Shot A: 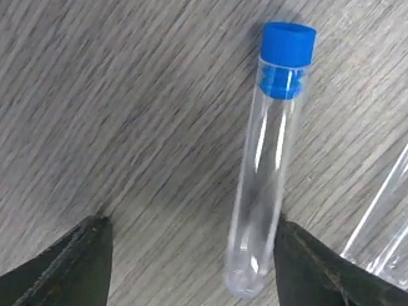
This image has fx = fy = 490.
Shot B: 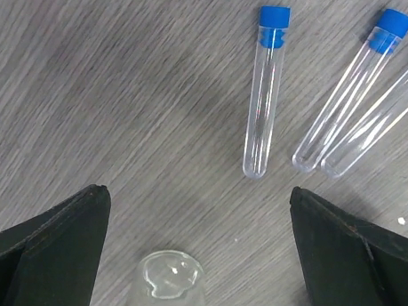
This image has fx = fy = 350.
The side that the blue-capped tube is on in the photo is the right.
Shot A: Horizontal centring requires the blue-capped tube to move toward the left.
